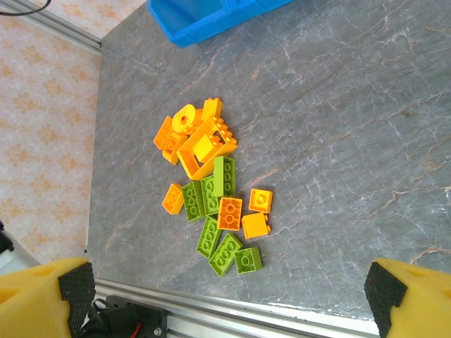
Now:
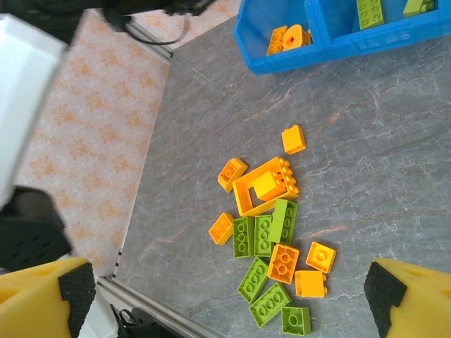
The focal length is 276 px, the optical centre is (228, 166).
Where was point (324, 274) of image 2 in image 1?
[265, 215]
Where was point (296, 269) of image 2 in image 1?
[241, 216]
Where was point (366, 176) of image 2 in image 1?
[287, 121]
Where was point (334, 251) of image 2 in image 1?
[270, 192]
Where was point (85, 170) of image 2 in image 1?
[31, 175]
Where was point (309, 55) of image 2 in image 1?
[222, 20]
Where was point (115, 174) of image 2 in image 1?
[64, 175]
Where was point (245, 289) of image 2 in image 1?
[203, 247]
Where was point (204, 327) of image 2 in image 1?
[174, 293]
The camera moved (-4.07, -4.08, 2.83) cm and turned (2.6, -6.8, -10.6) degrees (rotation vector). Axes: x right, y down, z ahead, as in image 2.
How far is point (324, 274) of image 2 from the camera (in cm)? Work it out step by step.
In image 1: (265, 215)
Lens distortion: small
Without the rotation = (265, 215) rotated by (-2.6, 6.8, 10.6) degrees = (288, 238)
Disparity in x = 288 − 324 = -36 px
Pixels from centre = 288 − 228 = 60 px
Depth = (focal length × move right − pixels from centre × move ahead) ÷ disparity = (276 × (-4.07) − 60 × 2.83) ÷ (-36) = (-1123.32 − 169.8) ÷ (-36) = -1293.12 ÷ (-36) = 35.9 cm
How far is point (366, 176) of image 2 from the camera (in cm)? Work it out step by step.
In image 1: (287, 121)
Lens distortion: small
Without the rotation = (287, 121) rotated by (-2.6, 6.8, 10.6) degrees = (328, 147)
Disparity in x = 328 − 366 = -38 px
Pixels from centre = 328 − 228 = 100 px
Depth = (focal length × move right − pixels from centre × move ahead) ÷ disparity = (276 × (-4.07) − 100 × 2.83) ÷ (-38) = (-1123.32 − 283) ÷ (-38) = -1406.32 ÷ (-38) = 37.0 cm
